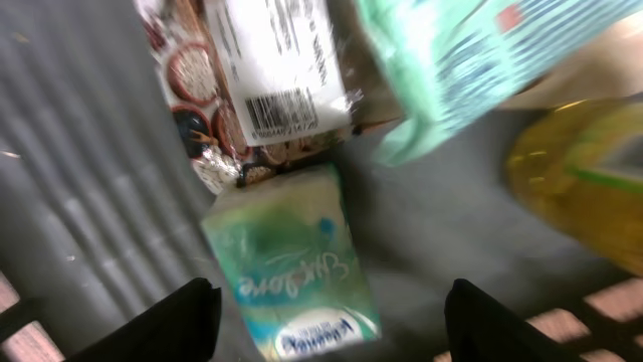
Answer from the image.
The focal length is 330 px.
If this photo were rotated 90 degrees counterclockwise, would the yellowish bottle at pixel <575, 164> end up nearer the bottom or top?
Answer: top
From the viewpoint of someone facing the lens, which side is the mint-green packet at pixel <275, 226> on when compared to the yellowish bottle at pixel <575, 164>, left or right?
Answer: right
